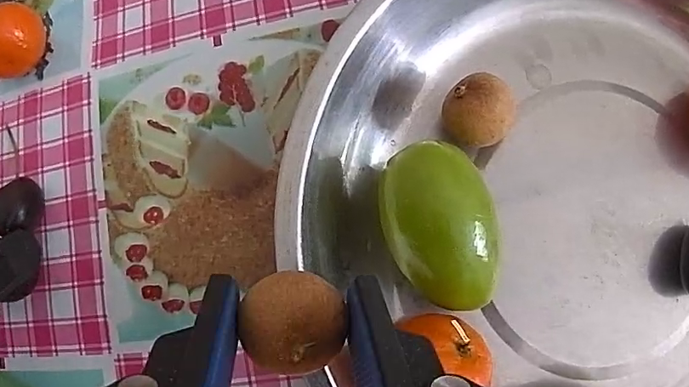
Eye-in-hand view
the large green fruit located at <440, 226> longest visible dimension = 5.5 cm
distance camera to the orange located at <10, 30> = 21.0 cm
